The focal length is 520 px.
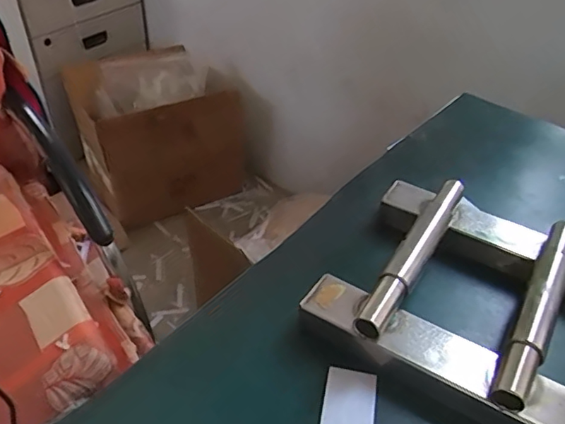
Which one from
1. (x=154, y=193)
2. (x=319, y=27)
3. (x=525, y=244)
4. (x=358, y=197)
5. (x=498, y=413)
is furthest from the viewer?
(x=154, y=193)

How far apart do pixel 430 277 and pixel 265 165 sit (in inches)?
48.09

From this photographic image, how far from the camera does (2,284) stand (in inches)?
25.55

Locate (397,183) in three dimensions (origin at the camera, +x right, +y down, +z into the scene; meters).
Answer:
(0.104, -0.026, 0.471)

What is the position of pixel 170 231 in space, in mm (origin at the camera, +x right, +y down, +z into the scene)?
(-321, 56, 1499)

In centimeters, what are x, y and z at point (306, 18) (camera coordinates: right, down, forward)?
(5.7, -46.2, 125.8)

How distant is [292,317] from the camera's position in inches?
15.36

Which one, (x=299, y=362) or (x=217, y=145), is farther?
(x=217, y=145)

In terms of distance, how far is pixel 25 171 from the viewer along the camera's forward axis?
33.04 inches

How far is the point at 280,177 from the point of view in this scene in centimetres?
158.4

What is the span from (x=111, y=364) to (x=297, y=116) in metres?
0.949

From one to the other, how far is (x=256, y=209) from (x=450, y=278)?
116.5 cm

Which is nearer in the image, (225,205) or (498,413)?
(498,413)

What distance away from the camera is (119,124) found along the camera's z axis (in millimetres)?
1450

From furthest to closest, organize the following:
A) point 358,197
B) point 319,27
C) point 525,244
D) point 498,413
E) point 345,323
point 319,27
point 358,197
point 525,244
point 345,323
point 498,413

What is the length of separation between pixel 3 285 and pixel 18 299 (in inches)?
1.39

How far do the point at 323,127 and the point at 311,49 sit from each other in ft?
0.625

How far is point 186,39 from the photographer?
1.539 metres

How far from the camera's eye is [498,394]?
30.2 cm

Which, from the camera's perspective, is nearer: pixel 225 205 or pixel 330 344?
pixel 330 344

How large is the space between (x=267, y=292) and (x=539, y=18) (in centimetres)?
76.8

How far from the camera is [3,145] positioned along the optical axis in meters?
0.806

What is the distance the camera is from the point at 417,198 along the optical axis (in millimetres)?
462
